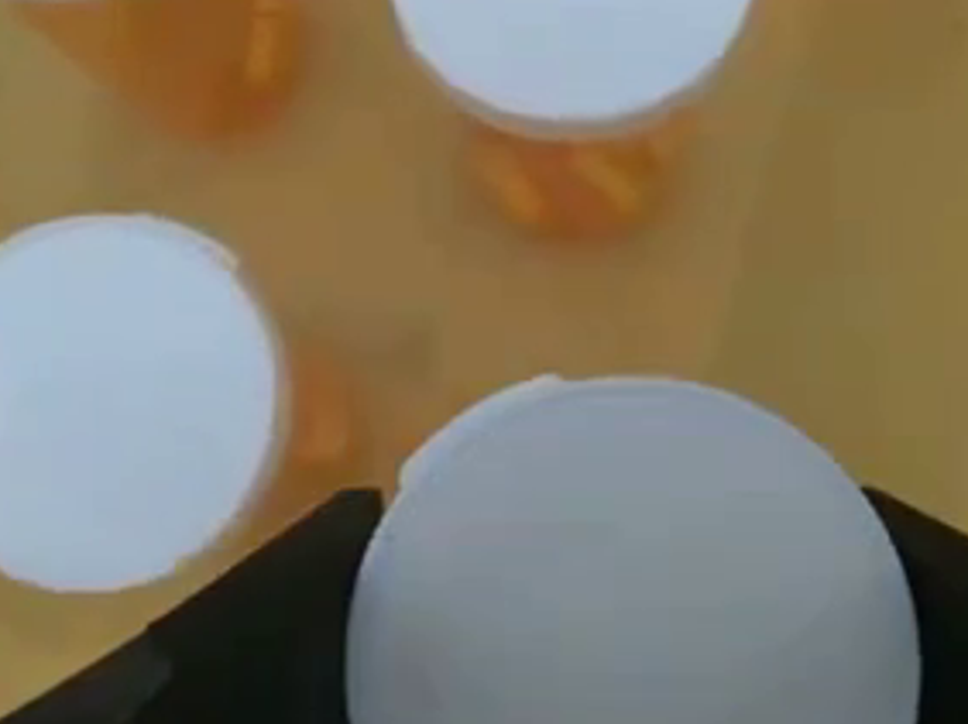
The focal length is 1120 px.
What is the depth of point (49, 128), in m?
0.20
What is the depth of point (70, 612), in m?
0.19
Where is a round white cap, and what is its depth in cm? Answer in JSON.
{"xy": [97, 368], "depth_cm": 12.5}
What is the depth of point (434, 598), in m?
0.09
